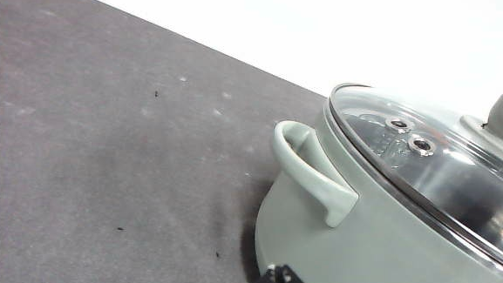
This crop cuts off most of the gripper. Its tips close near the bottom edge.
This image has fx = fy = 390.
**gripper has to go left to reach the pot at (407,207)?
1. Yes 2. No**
2.

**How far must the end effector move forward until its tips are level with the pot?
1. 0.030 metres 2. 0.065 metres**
2.

